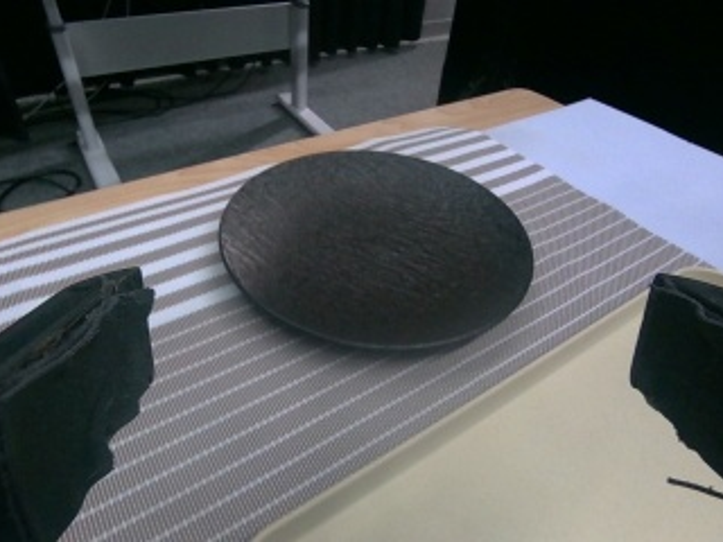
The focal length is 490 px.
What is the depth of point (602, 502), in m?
0.224
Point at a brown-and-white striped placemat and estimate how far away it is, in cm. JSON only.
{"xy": [276, 409], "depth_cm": 25.0}
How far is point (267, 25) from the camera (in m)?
1.636
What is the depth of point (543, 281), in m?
0.339
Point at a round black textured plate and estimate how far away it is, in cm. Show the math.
Position in the image: (376, 251)
Edge pixels: (220, 249), (529, 249)
Size in pixels = 529 - 220 = 309 px
Physical size ≈ 20.3 cm
Depth = focal length × physical size / size in pixels = 490 × 20.3 / 309 = 32.2 cm
